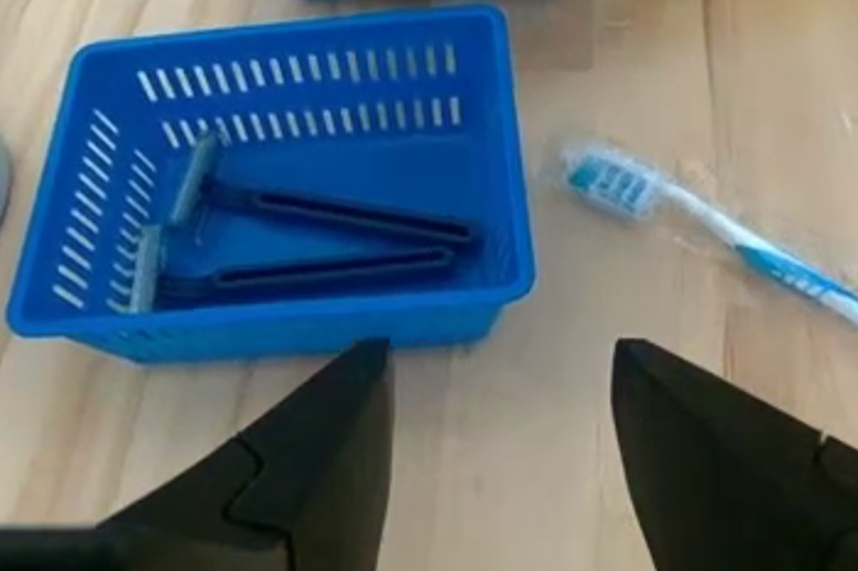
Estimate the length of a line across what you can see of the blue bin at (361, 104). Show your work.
True span ≈ 15.2 cm
Edge pixels: (33, 213), (521, 169)
Span in pixels = √((521 − 33)² + (213 − 169)²) = 490 px
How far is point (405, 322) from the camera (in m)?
0.242
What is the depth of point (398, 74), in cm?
29.1
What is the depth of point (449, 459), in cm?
25.3
